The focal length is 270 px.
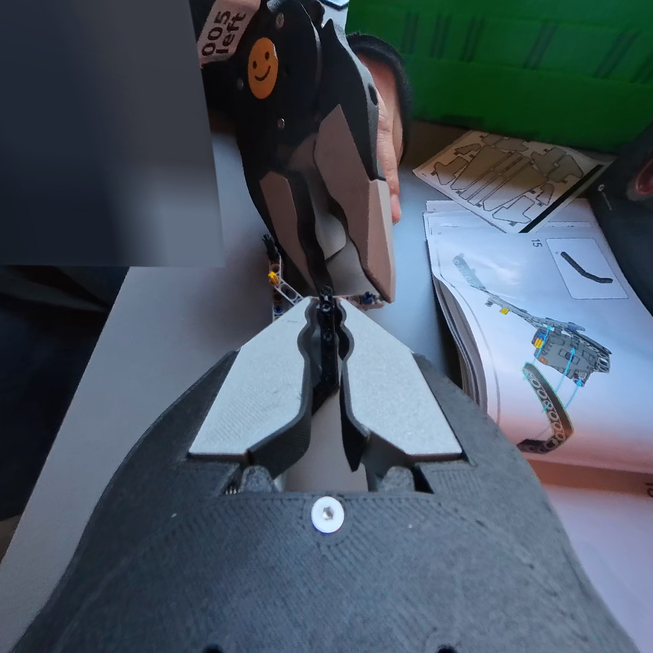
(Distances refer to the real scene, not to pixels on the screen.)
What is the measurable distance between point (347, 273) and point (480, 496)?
17.1 cm

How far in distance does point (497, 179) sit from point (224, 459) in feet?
0.935

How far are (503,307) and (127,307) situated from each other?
0.265 m

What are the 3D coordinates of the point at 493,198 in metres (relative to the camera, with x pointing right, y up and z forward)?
(0.138, 0.105, 0.226)

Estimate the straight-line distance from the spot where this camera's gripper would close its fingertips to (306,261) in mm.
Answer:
39

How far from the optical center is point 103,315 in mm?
225

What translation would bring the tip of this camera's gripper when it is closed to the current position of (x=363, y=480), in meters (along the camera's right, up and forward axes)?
(0.021, -0.101, 0.003)

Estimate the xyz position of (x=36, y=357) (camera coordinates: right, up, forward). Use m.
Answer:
(-0.197, -0.021, 0.186)

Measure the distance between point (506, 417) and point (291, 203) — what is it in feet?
0.536

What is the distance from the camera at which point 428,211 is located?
22.6cm

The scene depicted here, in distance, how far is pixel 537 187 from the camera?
0.226 meters

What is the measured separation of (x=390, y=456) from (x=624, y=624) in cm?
17.0

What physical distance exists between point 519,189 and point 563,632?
27.6 centimetres

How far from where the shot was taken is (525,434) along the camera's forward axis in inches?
4.94

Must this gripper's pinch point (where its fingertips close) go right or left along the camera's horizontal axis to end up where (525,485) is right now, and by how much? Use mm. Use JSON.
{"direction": "right", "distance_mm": 43}

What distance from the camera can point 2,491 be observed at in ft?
0.631

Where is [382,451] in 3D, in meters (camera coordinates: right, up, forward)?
(0.014, -0.030, 0.067)

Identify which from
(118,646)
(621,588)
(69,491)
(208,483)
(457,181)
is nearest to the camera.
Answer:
(118,646)

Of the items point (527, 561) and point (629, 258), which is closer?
point (527, 561)

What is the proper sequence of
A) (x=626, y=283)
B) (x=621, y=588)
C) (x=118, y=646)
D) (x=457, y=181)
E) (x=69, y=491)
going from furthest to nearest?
(x=457, y=181) → (x=626, y=283) → (x=69, y=491) → (x=621, y=588) → (x=118, y=646)

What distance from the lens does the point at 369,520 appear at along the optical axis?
0.049 meters

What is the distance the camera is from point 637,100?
19.6 centimetres

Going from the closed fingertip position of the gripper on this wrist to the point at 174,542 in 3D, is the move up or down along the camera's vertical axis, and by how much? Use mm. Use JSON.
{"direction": "down", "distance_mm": 50}

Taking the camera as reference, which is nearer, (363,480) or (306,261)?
(363,480)

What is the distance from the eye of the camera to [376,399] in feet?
0.257

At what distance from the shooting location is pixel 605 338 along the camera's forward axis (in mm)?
155

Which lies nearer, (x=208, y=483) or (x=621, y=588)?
(x=208, y=483)
